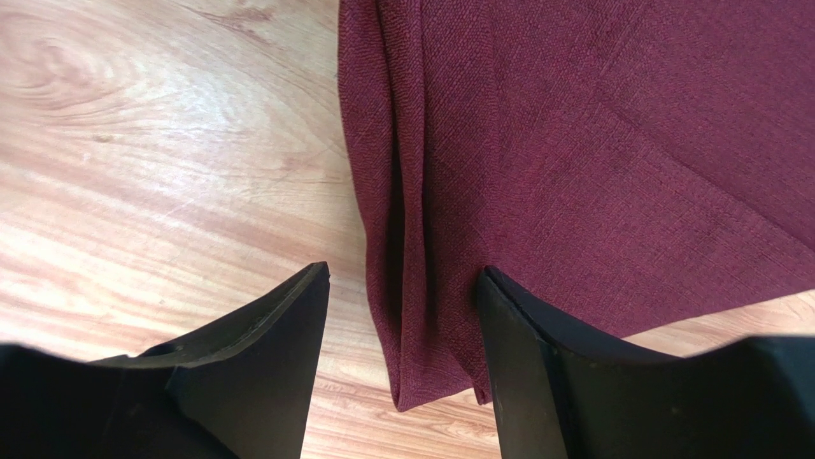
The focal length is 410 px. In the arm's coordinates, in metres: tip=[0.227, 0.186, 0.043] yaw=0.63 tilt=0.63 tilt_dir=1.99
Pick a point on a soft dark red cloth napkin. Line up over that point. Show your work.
Soft dark red cloth napkin: at (578, 132)
Going straight down, the gripper lands at: (393, 255)
Error right in the picture ≈ 0.079 m
Error up in the picture ≈ 0.049 m
Picture right, in the arm's axes = (cos(yaw), sin(yaw)) = (cos(0.63), sin(0.63)) = (0.808, 0.589)
Picture up, in the arm's axes = (-sin(yaw), cos(yaw)) = (-0.589, 0.808)
Move = error right × picture right + error up × picture up = 0.079 × (0.808, 0.589) + 0.049 × (-0.589, 0.808) = (0.035, 0.086) m
Target = tip + move = (0.227, 0.186) + (0.035, 0.086) = (0.262, 0.272) m
Distance to move = √(0.035² + 0.086²) = 0.093 m
Already lined up (within 0.02 m)? 0.093 ≥ 0.02, so no
